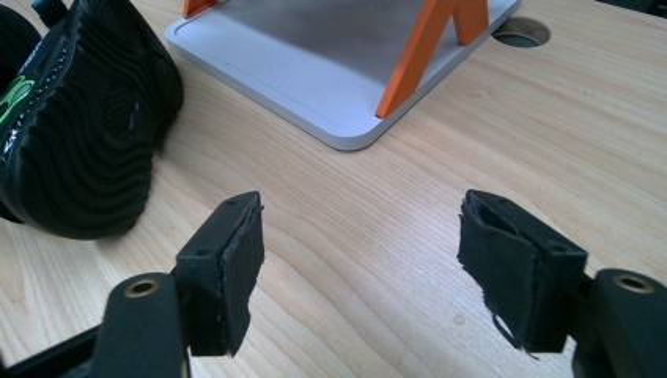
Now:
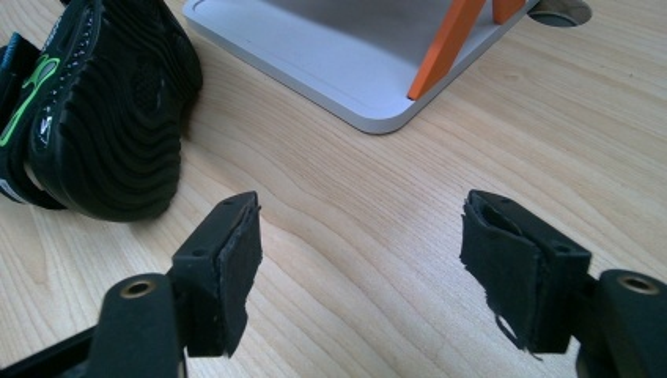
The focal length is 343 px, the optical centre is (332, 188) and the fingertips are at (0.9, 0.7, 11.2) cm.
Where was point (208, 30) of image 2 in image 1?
[189, 53]
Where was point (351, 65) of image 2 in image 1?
[323, 85]
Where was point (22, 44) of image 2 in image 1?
out of view
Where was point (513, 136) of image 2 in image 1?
[476, 151]
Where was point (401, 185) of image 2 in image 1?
[370, 199]
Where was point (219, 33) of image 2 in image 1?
[199, 56]
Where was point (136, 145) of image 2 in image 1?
[101, 166]
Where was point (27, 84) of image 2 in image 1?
[2, 103]
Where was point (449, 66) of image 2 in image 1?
[415, 85]
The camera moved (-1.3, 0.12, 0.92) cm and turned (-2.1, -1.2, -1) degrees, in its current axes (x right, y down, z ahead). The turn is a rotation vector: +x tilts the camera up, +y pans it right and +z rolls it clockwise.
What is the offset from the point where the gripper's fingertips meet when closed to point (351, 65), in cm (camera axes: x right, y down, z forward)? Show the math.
Match in image 1: (323, 85)
Lens distortion: small
Corrected for the turn = (323, 85) rotated by (2.1, 1.2, 1) degrees = (332, 71)
Parallax in x = 332 - 351 = -19 px
Pixels from centre = 332 - 332 = 0 px
Depth = (focal length * move right - pixels from centre * move ahead) / parallax = (343 * (-1.3) - 0 * 0.92) / (-19) = (-445.9 - 0) / (-19) = -445.9 / (-19) = 23.5 cm
Right of the camera = (x - centre x) * depth / focal length = (351 - 332) * 23.5 / 343 = 1.3 cm
Down from the camera = (y - centre y) * depth / focal length = (65 - 188) * 23.5 / 343 = -8.4 cm
Offset = (right, down, depth) - fingertips = (1.3, -8.4, 23.5) - (0.9, 0.7, 11.2) = (0.4, -9.1, 12.3) cm
If I closed now, would that point be between the fingertips? no
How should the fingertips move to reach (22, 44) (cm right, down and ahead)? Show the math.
Match in image 1: out of view, so can't triangulate
Depth by eye ≈ 19.0 cm
Right of the camera ≈ -17.3 cm
Down from the camera ≈ -8.1 cm
Offset = (right, down, depth) - fingertips = (-17.3, -8.1, 19.0) - (0.9, 0.7, 11.2) = (-18.2, -8.8, 7.8) cm
If I closed now, would that point be between the fingertips? no
